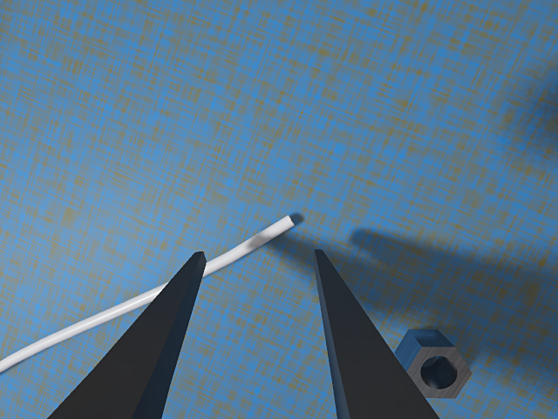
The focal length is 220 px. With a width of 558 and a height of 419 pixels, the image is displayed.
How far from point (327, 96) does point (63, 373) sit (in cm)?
22.6

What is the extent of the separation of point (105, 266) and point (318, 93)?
0.507ft

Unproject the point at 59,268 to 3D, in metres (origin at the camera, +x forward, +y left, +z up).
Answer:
(0.134, 0.131, -0.035)

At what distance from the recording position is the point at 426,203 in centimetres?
11.4

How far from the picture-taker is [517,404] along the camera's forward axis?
11.7 cm

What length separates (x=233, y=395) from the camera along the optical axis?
13.0 cm

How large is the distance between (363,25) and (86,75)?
0.491 feet

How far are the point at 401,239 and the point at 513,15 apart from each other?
0.12 meters

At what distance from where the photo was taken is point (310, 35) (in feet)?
0.37

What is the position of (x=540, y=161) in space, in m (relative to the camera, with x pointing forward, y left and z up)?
(0.108, -0.126, 0.023)

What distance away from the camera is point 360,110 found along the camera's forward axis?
113 millimetres

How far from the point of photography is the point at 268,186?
0.12m

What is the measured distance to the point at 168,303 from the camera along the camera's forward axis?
75 millimetres

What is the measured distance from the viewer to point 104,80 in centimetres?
12.3
